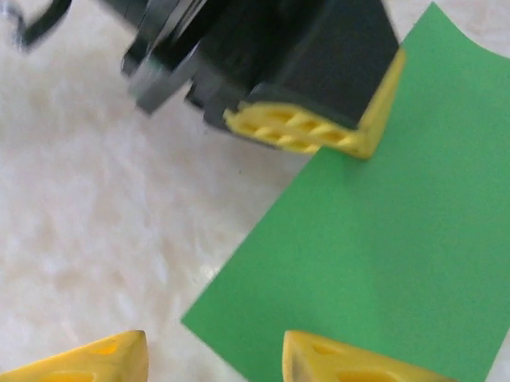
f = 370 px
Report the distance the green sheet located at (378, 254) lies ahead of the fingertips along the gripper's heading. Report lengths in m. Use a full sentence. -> Ignoring sideways offset, the green sheet located at (378, 254) is ahead of the fingertips along the approach axis by 0.053 meters.
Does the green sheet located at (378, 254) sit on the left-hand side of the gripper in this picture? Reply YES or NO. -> NO
